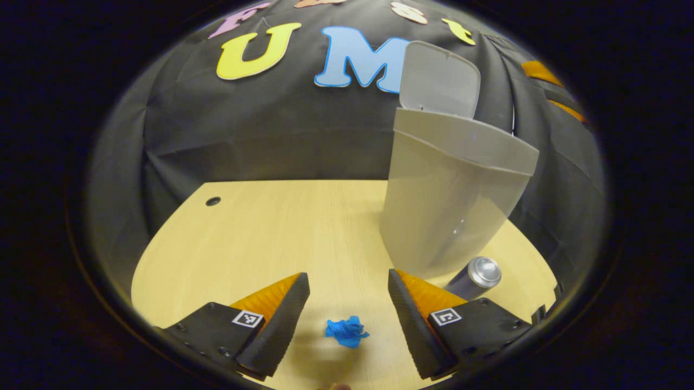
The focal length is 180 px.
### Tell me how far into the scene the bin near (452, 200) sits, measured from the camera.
164mm.

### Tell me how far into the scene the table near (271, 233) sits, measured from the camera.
363mm.

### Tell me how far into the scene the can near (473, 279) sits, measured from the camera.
161mm.

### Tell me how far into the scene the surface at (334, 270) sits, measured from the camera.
286mm.

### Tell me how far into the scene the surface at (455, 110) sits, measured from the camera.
273mm.

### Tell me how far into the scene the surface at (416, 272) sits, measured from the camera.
239mm.

